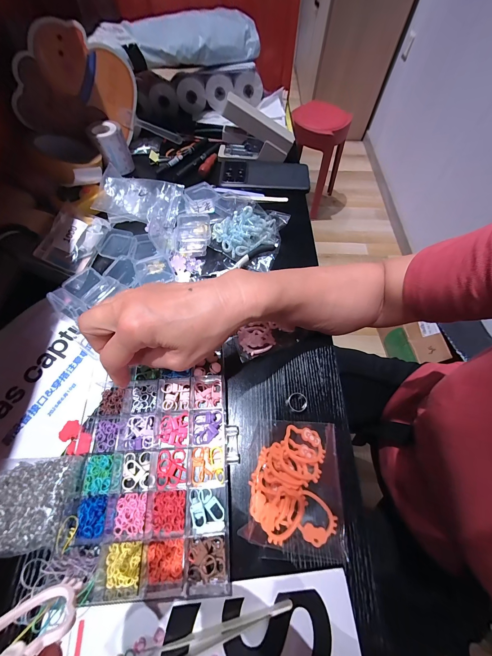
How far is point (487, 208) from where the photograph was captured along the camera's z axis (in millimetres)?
1329

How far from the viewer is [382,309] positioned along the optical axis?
12.16 inches

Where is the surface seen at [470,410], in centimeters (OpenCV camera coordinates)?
(21.3, 7.8, 23.5)

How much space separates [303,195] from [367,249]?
1078 mm

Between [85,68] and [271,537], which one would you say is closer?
[271,537]

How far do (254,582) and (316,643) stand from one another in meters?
0.059

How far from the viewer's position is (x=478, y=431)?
0.737 feet

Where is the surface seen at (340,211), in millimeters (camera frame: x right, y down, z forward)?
(541, -669, 1422)

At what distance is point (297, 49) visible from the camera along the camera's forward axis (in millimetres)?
1653

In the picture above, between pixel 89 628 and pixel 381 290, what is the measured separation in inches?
15.91

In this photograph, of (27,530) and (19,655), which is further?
(27,530)

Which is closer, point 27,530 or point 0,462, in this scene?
point 27,530

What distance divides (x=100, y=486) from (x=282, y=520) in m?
0.171

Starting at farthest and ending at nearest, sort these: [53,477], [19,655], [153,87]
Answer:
[153,87]
[53,477]
[19,655]

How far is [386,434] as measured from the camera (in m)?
0.414

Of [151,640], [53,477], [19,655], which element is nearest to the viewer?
[19,655]

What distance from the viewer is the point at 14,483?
22.6 cm

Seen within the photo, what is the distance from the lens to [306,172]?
44.3cm

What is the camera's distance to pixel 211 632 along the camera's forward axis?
0.631ft

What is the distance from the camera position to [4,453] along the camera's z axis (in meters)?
0.247

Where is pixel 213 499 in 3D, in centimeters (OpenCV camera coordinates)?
(-3.0, 16.0, 23.1)

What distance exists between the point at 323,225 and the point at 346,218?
13.1 cm

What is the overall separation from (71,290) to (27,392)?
0.444ft
